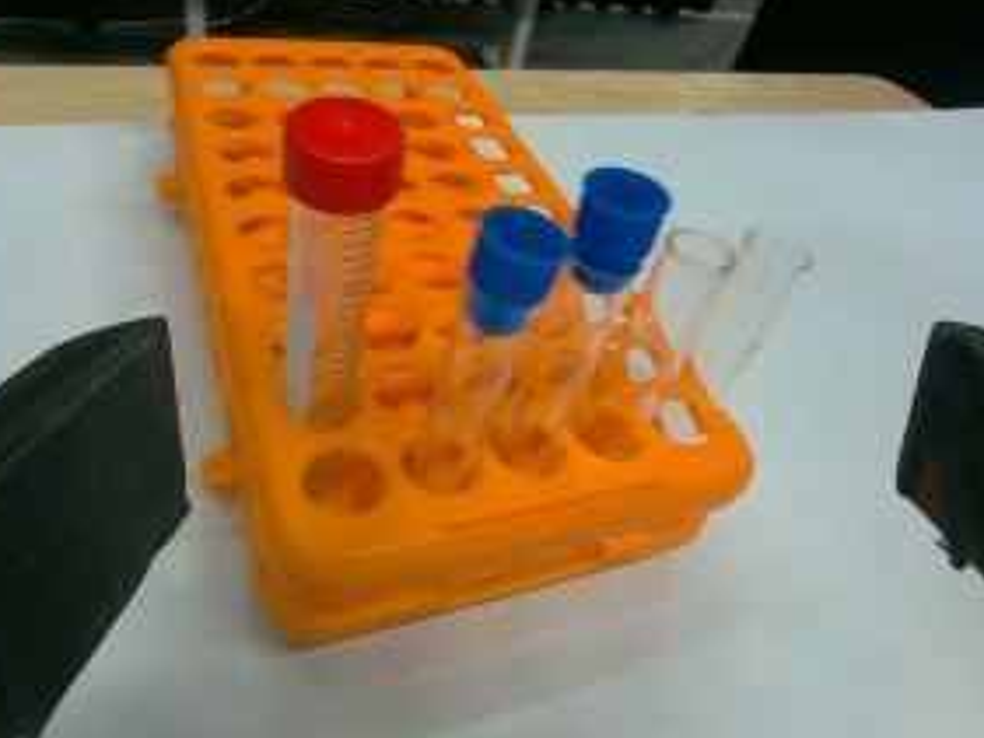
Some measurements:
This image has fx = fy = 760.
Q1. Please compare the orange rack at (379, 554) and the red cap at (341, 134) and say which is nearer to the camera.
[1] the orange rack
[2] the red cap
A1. 2

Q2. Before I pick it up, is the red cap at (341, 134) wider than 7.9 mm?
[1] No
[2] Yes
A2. 2

